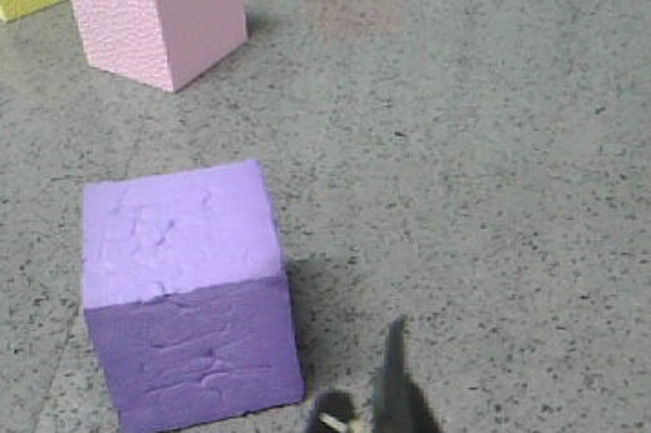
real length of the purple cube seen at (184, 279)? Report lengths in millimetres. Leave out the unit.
82

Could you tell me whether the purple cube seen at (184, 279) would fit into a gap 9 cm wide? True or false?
true

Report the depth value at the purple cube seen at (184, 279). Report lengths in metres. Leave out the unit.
0.259

